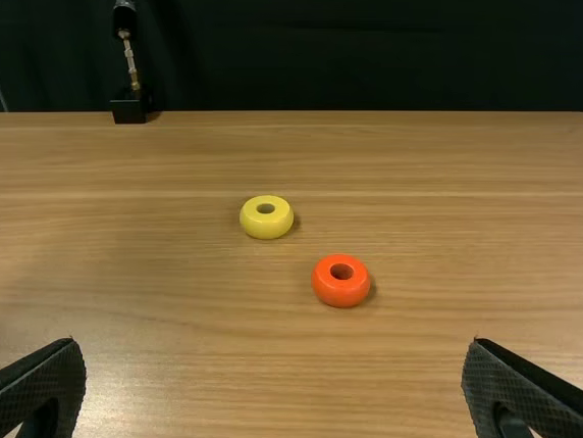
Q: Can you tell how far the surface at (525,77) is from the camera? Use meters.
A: approx. 0.671 meters
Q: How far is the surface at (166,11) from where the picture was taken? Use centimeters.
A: approx. 63.3 centimeters
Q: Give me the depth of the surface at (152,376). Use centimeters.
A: approx. 24.6 centimeters
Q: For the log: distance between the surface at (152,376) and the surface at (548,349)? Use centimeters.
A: approx. 26.1 centimeters
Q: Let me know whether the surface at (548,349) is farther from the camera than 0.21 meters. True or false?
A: true
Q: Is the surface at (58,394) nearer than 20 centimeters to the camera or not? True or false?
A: true
